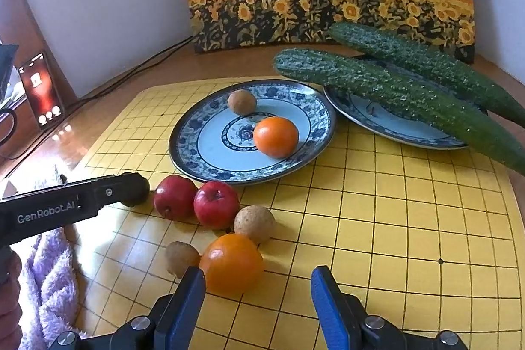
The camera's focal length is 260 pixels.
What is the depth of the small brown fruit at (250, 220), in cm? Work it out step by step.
Actual span ≈ 2.3 cm
Opposite edges: (237, 213), (272, 232)
Span in the image = sqrt((272 - 237)^2 + (232 - 213)^2) = 40 px
Distance = focal length * actual span / span in the image = 260 * 2.3 / 40 = 14.9 cm
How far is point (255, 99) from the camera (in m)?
0.234
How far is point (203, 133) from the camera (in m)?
0.239
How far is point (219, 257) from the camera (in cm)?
13.1
